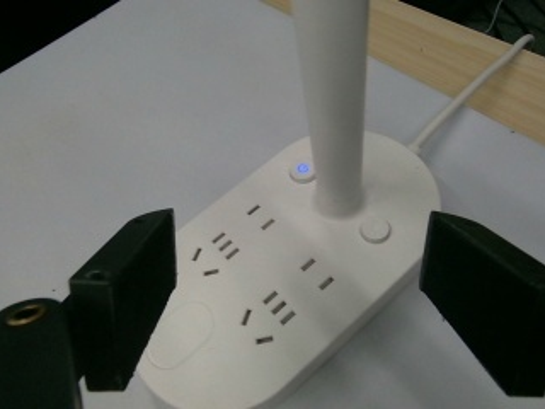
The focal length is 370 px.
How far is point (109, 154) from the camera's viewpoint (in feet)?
0.946

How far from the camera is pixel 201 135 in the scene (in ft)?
0.918

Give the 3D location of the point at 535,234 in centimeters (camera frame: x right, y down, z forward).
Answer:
(13.9, 1.6, 19.9)

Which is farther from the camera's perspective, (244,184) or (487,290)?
(244,184)

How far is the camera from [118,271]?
0.222 feet

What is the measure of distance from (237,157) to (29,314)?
207 mm

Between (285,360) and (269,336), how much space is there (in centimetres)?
1.2

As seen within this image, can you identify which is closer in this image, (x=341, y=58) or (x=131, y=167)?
(x=341, y=58)

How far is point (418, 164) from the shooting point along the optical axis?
200 mm

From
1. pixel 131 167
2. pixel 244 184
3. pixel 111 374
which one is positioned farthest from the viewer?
pixel 131 167

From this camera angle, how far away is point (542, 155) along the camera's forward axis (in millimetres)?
223

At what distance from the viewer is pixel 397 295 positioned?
0.195 m

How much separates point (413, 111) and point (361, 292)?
0.145m

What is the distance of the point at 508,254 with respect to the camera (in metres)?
0.077

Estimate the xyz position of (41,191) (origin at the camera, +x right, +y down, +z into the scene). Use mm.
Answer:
(-179, -10, 281)

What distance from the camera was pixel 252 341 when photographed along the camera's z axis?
166 millimetres

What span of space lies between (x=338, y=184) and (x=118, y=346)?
122mm
